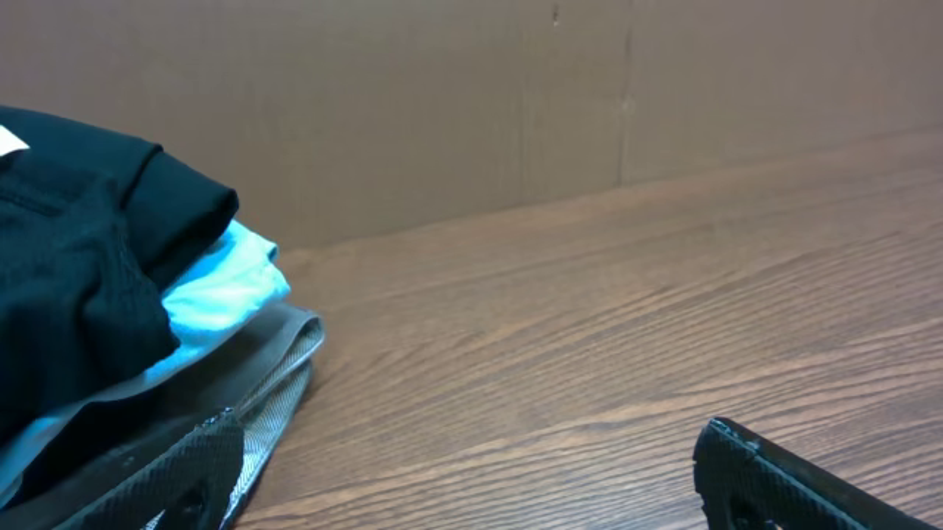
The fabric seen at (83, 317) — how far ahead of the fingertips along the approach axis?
approx. 0.073 m
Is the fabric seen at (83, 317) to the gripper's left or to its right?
left
